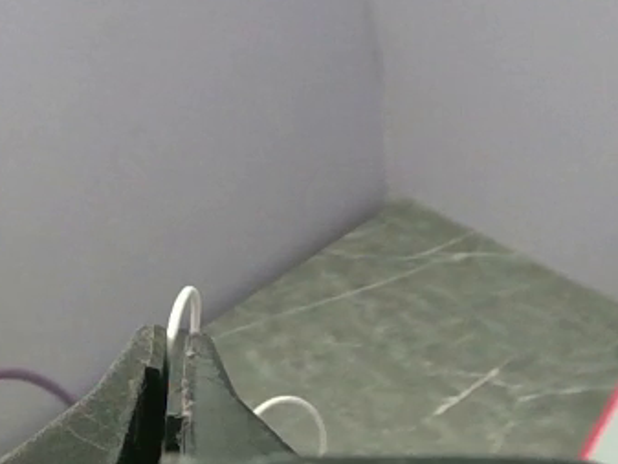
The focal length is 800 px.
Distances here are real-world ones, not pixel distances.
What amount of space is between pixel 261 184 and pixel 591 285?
36.6 centimetres

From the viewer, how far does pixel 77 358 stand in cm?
84.4

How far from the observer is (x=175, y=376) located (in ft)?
0.371

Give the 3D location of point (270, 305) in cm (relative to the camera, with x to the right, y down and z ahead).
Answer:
(-4.7, 8.5, 92.5)

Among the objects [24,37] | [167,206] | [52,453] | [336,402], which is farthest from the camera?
[167,206]

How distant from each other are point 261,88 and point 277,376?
0.310 m

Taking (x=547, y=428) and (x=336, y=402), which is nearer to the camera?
(x=547, y=428)

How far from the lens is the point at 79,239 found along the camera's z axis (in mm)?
792

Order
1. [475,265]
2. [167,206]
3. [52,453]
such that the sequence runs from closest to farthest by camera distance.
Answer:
[52,453] < [167,206] < [475,265]

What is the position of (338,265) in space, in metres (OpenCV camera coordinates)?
(0.032, 0.040, 0.961)

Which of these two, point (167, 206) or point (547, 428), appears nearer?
point (547, 428)

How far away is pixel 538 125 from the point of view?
31.89 inches

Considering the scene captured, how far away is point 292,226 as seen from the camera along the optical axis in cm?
97.6

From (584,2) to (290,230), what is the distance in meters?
0.418

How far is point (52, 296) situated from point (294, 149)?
0.325 meters

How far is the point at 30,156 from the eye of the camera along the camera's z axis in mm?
725

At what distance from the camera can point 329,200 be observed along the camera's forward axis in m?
1.001

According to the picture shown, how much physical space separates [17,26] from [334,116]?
15.75 inches

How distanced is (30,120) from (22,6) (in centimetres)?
10.3

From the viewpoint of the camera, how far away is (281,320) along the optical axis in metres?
0.899

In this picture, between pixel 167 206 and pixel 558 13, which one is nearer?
pixel 558 13

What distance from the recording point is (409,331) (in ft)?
2.800

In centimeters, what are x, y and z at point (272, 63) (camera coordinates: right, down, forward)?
(-4.2, -18.2, 86.7)
